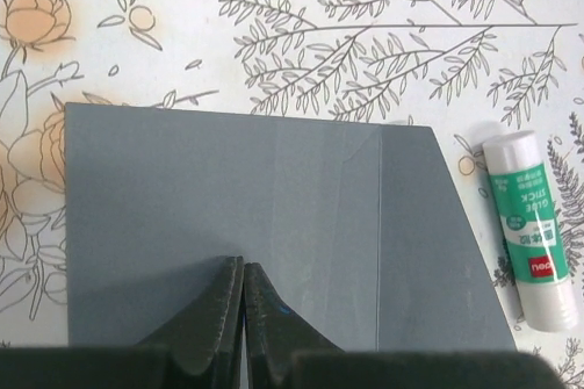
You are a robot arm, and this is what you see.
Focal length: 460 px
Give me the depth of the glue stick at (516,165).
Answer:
roughly 17.4 centimeters
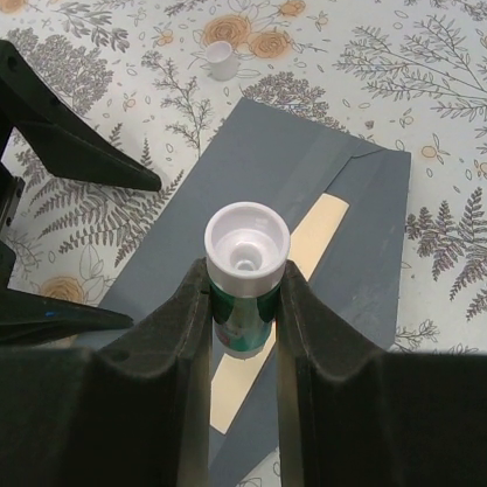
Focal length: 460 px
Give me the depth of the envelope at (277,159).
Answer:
roughly 30.1 centimeters
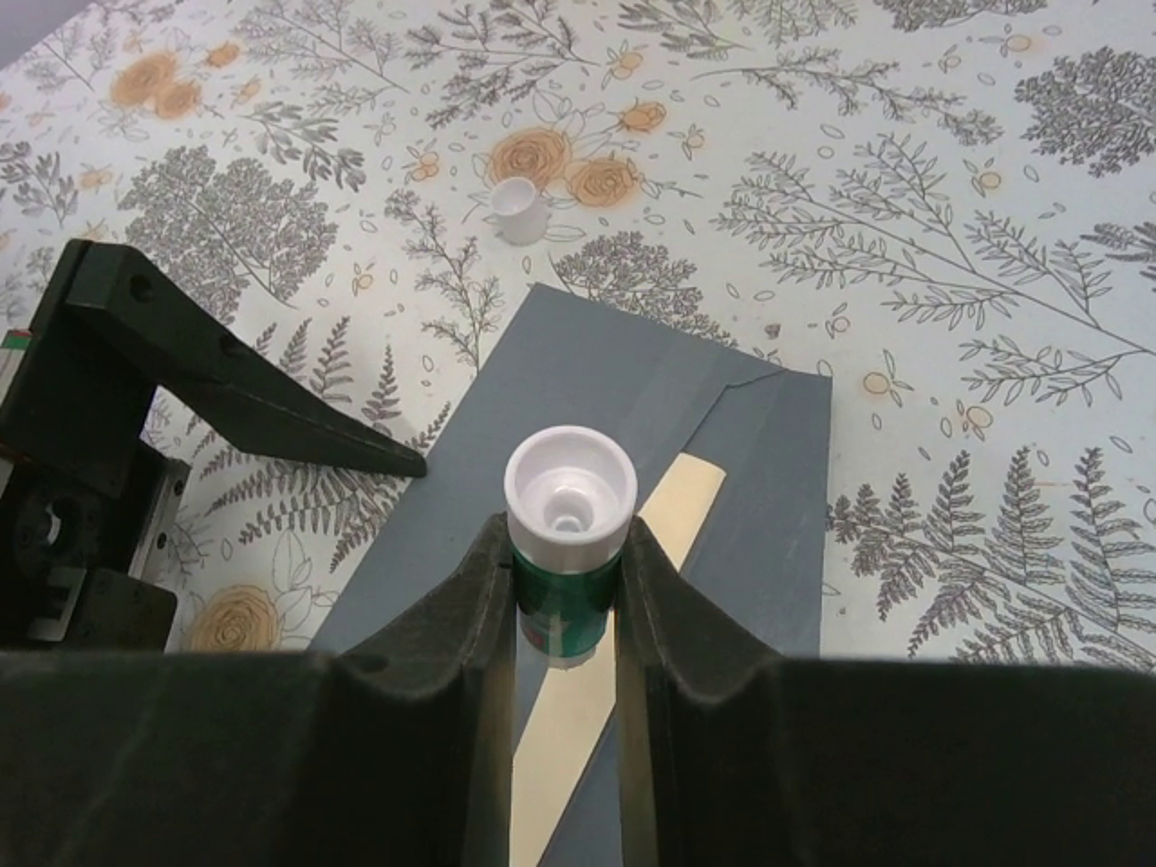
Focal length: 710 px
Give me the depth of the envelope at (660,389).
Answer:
roughly 26.4 centimeters
